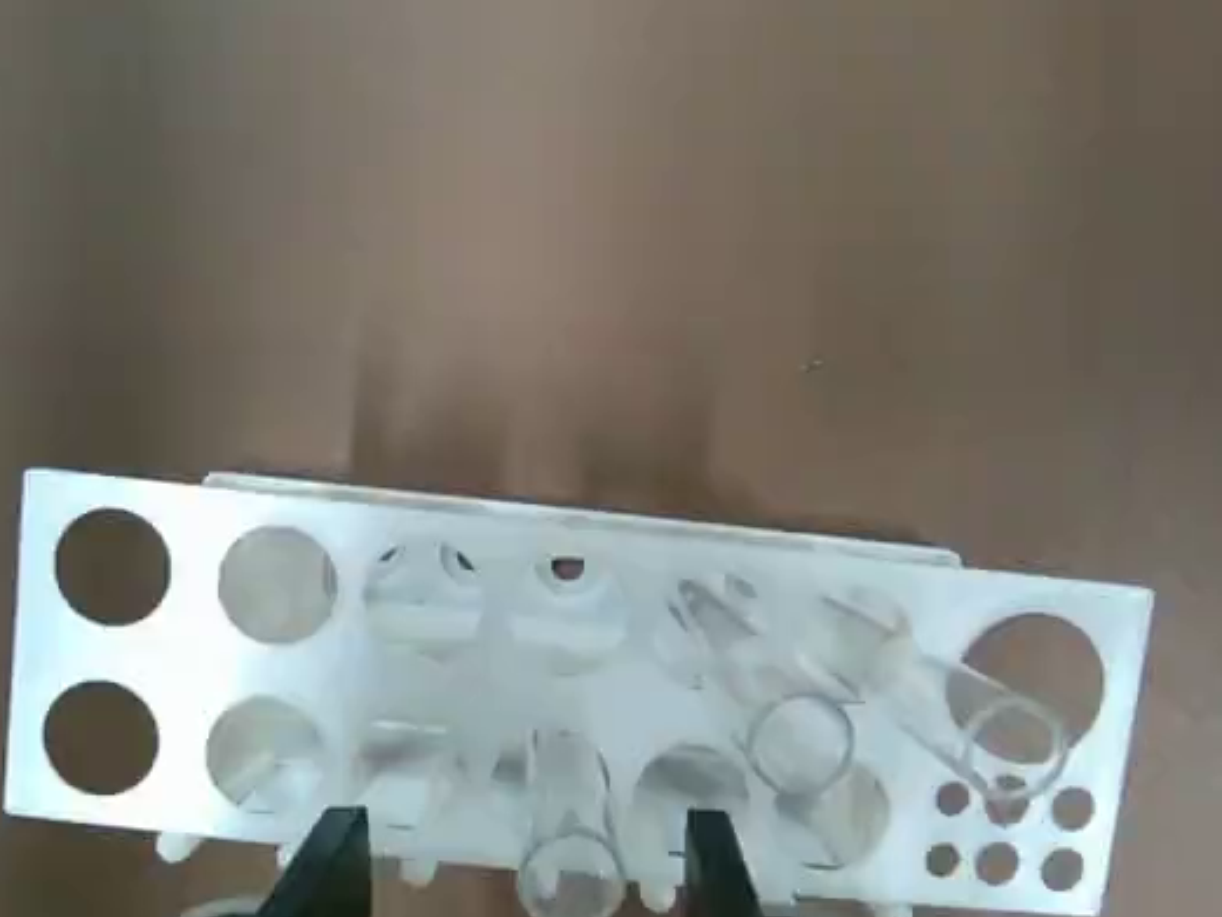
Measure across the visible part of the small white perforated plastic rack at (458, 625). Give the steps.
Real span: about 22.2 cm
Edge pixels: (17, 643), (1125, 763)
Span in the image = sqrt((1125 - 17)^2 + (763 - 643)^2) = 1114 px
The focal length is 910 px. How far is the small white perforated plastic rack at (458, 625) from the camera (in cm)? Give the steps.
Distance = focal length * real span / span in the image = 910 * 22.2 / 1114 = 18.1 cm
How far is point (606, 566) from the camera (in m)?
0.177
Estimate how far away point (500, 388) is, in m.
0.270
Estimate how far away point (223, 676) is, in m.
0.177
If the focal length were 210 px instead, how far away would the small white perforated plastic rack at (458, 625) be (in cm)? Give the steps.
Distance = focal length * real span / span in the image = 210 * 22.2 / 1114 = 4.2 cm
